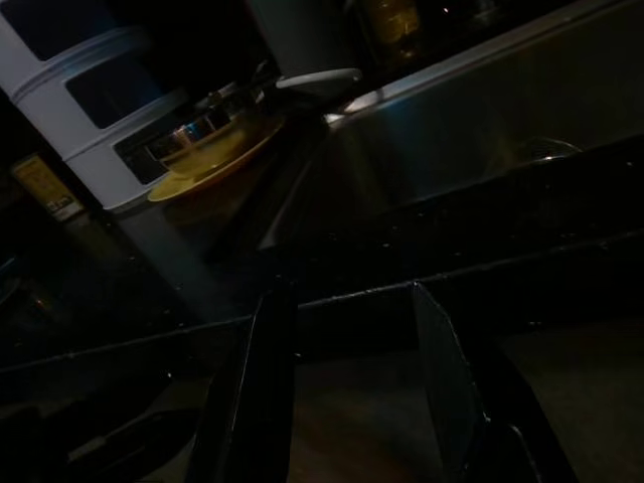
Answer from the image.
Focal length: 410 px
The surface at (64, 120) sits 0.578 m from the camera.
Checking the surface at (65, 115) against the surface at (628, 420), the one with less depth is the surface at (628, 420).
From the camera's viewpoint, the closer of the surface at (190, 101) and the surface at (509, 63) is the surface at (509, 63).
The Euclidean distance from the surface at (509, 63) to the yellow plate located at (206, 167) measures 0.395 m.
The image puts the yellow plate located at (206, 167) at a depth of 0.502 m.
